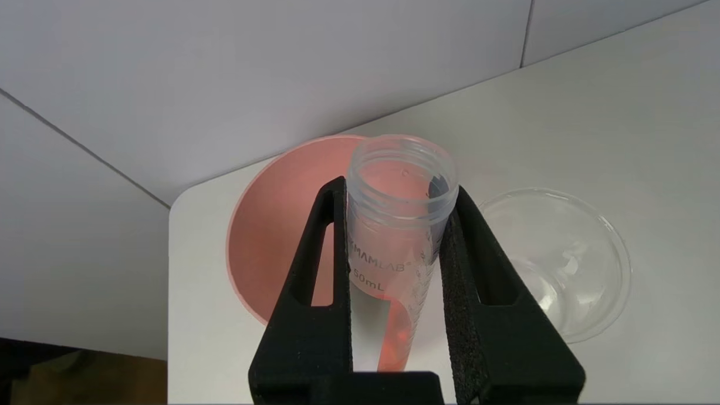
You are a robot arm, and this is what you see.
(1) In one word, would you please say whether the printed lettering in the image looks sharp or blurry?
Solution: Blurry
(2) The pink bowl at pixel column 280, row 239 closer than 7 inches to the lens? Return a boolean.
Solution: false
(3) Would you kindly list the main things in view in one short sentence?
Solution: A black gripper holds a clear plastic tube above a white table with a pink bowl and a clear round container, beside white panels.
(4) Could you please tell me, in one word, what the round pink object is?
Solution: Bowl
